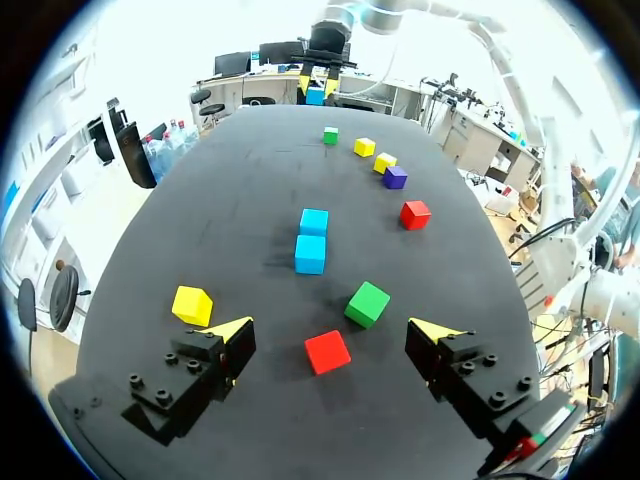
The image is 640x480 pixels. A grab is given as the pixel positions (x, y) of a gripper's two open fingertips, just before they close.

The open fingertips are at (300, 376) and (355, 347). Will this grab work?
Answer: Yes

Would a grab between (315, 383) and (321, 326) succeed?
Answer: Yes

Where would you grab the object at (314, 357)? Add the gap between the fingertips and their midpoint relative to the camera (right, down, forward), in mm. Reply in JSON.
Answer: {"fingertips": [[297, 365], [351, 345]], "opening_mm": 53, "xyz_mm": [-4, 100, 170]}

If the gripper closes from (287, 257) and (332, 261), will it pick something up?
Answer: Yes

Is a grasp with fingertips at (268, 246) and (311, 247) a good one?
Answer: No

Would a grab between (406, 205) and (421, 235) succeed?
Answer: Yes

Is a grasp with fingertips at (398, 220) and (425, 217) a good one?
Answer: Yes

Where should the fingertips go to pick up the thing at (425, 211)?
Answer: [[395, 205], [416, 236]]

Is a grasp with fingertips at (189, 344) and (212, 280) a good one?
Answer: Yes

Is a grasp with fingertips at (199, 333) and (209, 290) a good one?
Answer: Yes

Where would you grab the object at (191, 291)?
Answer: [[169, 313], [225, 310]]

